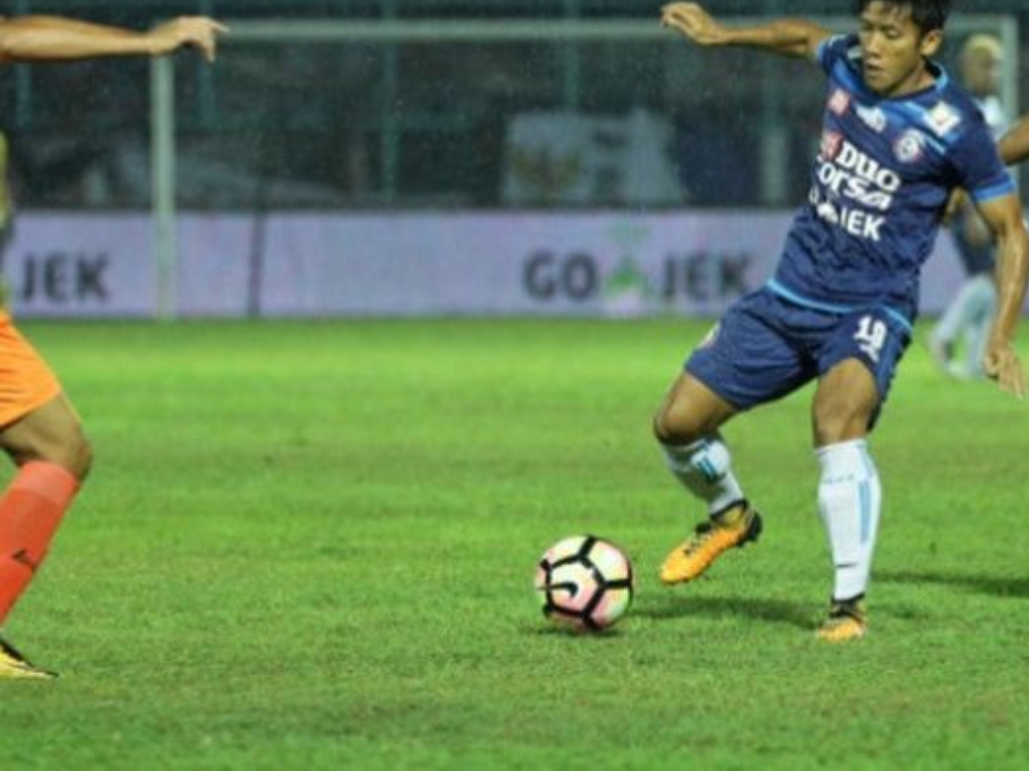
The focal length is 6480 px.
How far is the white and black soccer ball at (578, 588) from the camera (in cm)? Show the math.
Endpoints: (534, 582), (633, 582)
True size ≈ 28.5 cm
Size in pixels = 633 - 534 = 99 px
Distance from the camera = focal length · true size / size in pixels = 6480 · 28.5 / 99 = 1865.5 cm
